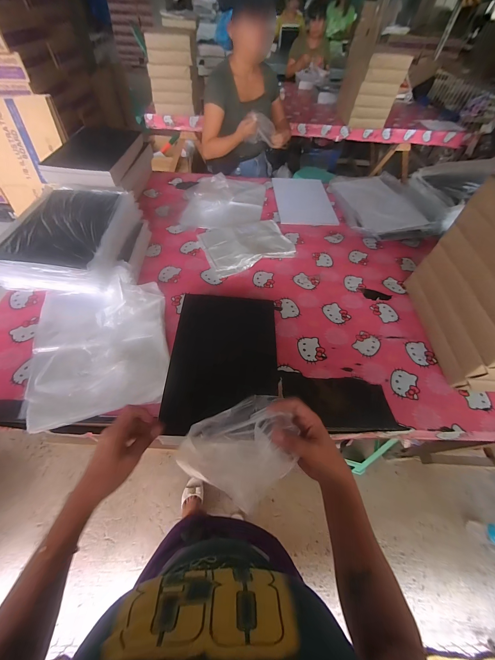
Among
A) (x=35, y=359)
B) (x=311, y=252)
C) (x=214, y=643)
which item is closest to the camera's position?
(x=214, y=643)

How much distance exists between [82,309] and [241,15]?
133.7cm

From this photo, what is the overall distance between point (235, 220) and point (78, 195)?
1.868ft

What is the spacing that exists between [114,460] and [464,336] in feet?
2.726

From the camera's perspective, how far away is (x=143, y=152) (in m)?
1.209

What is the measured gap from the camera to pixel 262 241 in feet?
3.248

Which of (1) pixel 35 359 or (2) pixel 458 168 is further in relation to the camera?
(2) pixel 458 168

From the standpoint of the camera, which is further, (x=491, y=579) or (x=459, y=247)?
(x=491, y=579)

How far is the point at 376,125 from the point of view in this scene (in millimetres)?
2010

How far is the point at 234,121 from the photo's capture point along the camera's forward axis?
1.263 m

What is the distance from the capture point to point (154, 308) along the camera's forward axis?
783 millimetres

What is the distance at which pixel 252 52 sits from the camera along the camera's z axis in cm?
109.6

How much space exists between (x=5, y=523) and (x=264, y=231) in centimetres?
177.0

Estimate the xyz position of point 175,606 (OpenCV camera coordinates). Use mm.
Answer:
(-65, 248, 238)

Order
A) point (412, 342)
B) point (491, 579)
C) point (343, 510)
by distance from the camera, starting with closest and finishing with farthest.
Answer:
point (343, 510) < point (412, 342) < point (491, 579)

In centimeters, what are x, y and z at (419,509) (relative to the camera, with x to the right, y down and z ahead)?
(89.9, 93.5, 138.6)

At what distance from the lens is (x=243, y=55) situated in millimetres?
1102

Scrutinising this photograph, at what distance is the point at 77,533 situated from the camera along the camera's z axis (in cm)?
34.5

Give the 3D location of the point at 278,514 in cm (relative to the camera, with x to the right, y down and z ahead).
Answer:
(15.0, 89.7, 129.0)

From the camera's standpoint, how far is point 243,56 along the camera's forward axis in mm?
1104

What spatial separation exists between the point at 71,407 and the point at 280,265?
760 millimetres

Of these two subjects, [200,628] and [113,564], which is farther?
[113,564]

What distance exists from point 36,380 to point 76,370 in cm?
9.6
